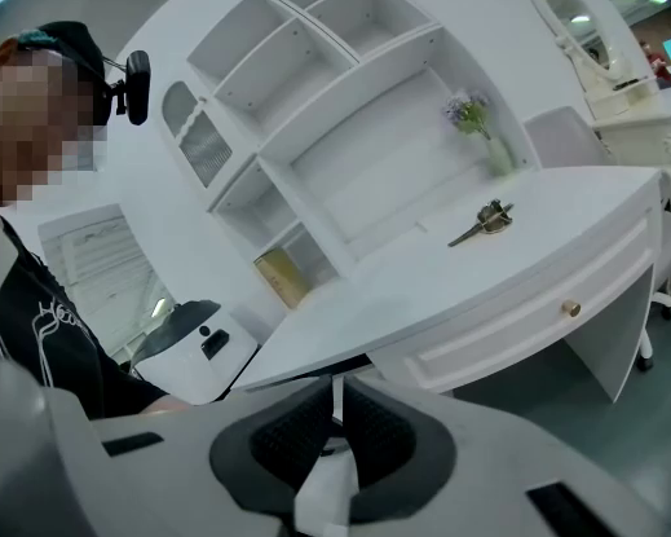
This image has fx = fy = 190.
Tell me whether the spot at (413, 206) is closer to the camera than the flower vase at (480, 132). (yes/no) No
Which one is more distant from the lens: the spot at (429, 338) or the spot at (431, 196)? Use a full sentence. Seen from the camera, of the spot at (429, 338) and the spot at (431, 196) the further one is the spot at (431, 196).
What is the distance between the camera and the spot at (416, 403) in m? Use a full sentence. Looking through the camera, the spot at (416, 403) is about 0.065m away.
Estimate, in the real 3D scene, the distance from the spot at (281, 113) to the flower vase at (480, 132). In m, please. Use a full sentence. The estimated distance from the flower vase at (480, 132) to the spot at (281, 113) is 0.782m.
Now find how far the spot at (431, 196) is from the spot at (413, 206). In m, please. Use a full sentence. In the real scene, the spot at (413, 206) and the spot at (431, 196) are separated by 0.083m, point to point.
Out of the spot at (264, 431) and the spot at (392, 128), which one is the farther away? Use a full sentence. Of the spot at (264, 431) and the spot at (392, 128), the one farther from the camera is the spot at (392, 128).
